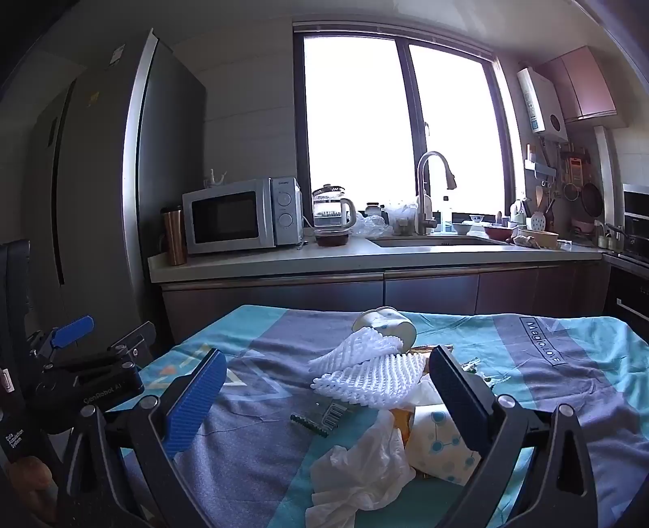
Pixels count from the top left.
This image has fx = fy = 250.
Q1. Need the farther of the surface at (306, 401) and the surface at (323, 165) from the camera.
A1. The surface at (323, 165).

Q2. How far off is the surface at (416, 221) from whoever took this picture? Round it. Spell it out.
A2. Forty-five inches.

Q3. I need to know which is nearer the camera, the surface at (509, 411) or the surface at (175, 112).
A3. The surface at (509, 411).

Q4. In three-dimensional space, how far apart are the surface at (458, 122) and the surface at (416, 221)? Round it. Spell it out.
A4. Thirty-three inches.

